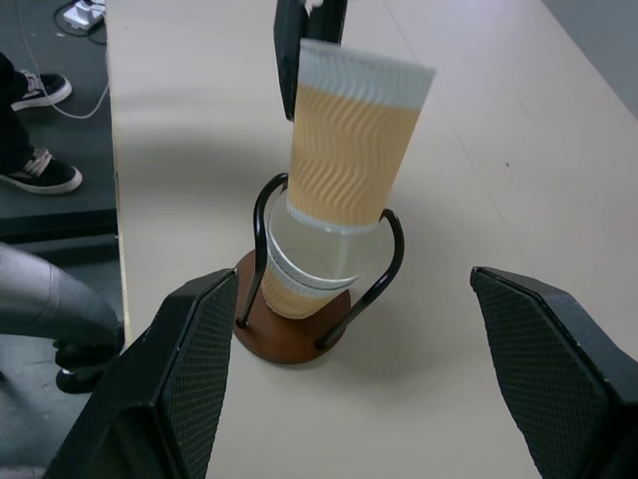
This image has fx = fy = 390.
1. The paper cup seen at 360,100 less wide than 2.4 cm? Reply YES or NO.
NO
